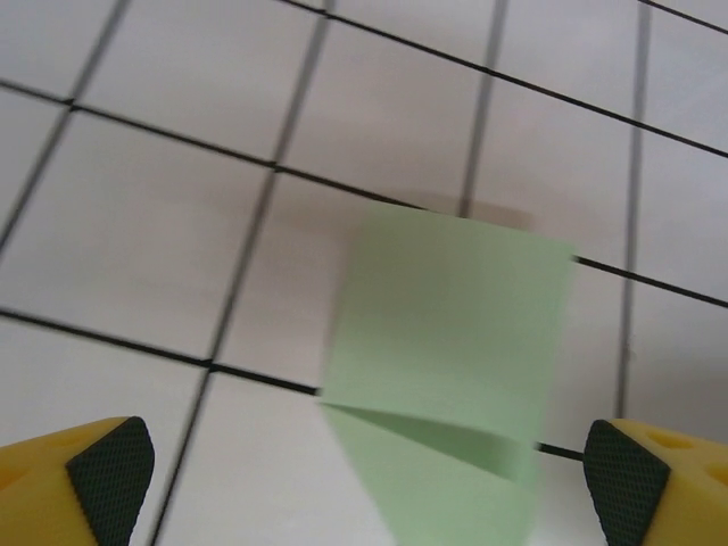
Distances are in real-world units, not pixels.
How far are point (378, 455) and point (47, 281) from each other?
0.532 feet

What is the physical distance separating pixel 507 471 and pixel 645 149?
0.207m

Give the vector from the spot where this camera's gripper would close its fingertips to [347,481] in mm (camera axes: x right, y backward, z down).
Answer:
(-8, -100, 55)

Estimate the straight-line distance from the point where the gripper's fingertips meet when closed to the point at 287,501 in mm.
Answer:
116

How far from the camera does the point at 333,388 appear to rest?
0.664ft

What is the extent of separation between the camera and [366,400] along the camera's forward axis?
20.4 cm

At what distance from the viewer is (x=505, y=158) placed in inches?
9.84

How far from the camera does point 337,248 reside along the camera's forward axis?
21.9cm

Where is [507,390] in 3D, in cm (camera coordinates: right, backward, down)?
(7.0, -21.6, 5.5)

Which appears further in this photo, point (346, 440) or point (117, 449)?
point (346, 440)

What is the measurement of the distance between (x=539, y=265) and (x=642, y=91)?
14.7cm

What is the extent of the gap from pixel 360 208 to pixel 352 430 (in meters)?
0.106

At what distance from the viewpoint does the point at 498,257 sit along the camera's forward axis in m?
0.232

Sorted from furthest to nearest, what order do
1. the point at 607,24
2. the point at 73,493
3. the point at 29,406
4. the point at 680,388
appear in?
the point at 607,24, the point at 680,388, the point at 29,406, the point at 73,493

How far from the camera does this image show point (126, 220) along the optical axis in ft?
0.669

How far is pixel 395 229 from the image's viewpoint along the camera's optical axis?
22.7 cm

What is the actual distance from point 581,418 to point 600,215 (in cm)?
11.2

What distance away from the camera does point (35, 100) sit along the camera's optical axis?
21.0 cm

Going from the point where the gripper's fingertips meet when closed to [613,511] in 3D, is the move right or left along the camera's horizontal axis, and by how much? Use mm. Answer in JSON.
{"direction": "right", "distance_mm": 47}

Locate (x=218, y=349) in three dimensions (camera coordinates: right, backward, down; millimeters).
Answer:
(-63, -197, 33)

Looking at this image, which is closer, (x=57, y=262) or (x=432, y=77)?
(x=57, y=262)

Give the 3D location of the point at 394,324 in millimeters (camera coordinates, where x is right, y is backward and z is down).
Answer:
(15, -215, 23)

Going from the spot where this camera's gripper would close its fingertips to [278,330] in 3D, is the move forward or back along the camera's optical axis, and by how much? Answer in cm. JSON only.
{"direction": "forward", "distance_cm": 11.1}

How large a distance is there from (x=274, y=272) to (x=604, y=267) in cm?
17.7

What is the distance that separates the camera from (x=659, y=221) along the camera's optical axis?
0.259 m

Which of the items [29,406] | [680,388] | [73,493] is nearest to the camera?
[73,493]

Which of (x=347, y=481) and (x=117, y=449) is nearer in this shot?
(x=117, y=449)
